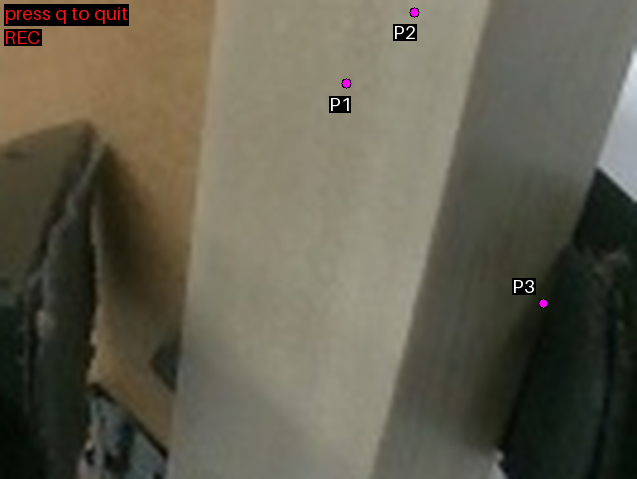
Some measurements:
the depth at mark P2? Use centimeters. about 6.1 cm
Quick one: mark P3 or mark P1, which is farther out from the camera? mark P3
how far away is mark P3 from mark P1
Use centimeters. about 3.0 cm
